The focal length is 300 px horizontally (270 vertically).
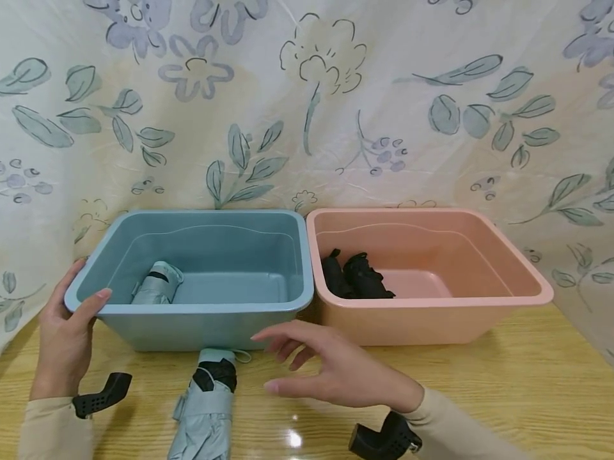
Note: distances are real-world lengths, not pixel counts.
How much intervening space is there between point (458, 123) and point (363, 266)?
0.31 meters

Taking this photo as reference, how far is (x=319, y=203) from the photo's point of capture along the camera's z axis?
1.880ft

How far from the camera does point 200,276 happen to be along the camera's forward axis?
60.4 centimetres

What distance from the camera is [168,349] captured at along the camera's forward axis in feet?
1.56

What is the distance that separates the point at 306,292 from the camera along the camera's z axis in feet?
1.32

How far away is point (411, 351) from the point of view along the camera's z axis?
0.51m

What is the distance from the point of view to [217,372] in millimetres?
427

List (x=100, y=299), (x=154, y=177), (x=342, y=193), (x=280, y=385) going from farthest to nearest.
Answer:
(x=342, y=193) > (x=154, y=177) > (x=100, y=299) > (x=280, y=385)

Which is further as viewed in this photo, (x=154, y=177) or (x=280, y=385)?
(x=154, y=177)

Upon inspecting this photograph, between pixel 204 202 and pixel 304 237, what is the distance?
7.74 inches

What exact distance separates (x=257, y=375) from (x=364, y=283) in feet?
0.84

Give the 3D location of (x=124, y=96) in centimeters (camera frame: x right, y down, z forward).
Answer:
(-25.5, -20.8, 40.1)

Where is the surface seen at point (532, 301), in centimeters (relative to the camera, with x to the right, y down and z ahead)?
(29.8, 10.6, 42.4)

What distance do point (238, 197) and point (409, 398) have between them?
403 millimetres

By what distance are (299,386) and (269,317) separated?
0.18m

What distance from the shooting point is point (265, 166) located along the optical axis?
1.582 ft

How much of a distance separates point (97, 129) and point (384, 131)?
0.44m

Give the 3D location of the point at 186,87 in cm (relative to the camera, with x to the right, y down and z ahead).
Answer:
(-15.7, -20.6, 38.0)

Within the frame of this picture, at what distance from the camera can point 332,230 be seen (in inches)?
23.01

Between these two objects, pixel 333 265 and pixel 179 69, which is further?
pixel 333 265

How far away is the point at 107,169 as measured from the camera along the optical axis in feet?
1.53

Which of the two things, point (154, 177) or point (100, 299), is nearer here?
point (100, 299)

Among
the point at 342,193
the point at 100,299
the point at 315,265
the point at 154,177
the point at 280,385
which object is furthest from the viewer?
the point at 342,193
